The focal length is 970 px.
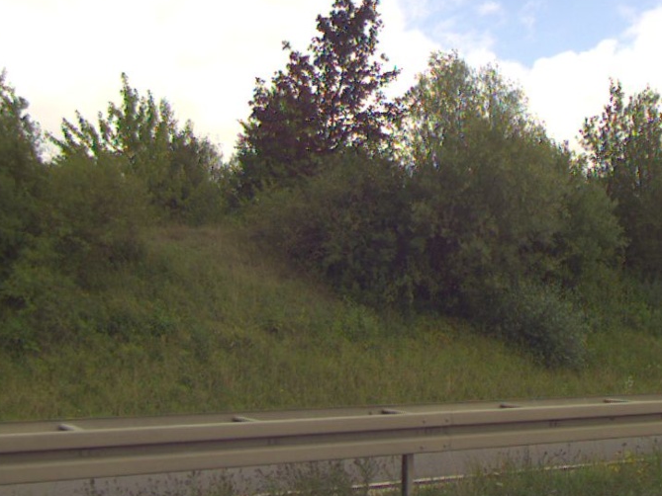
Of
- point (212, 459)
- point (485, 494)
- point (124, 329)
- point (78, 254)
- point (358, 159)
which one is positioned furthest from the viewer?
point (358, 159)

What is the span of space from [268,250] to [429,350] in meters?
5.78

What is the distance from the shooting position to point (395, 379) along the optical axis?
2297cm

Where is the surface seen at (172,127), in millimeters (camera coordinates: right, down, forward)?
(-6001, -4350, 37134)

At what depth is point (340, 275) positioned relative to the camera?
89.2 feet

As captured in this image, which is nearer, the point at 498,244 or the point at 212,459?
the point at 212,459

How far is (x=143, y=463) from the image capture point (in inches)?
243

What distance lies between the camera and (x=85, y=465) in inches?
238

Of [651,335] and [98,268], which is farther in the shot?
[651,335]

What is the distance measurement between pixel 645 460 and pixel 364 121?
20523mm

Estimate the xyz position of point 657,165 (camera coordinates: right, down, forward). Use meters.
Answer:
(10.92, -2.62, 32.92)

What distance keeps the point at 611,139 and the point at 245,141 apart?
1322cm

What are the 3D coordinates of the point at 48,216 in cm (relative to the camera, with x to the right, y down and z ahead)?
(-639, -68, 2204)

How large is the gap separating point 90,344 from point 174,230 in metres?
6.93

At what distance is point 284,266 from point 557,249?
7.90 meters

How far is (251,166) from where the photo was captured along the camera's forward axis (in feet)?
121

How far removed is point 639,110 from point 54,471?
33.3 m

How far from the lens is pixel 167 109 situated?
36710 mm

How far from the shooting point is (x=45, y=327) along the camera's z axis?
69.1ft

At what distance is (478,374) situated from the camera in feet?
78.6

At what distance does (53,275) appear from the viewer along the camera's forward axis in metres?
21.5

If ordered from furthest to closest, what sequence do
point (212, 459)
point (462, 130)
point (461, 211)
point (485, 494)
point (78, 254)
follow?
point (461, 211)
point (462, 130)
point (78, 254)
point (485, 494)
point (212, 459)

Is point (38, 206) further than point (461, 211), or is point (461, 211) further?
point (461, 211)
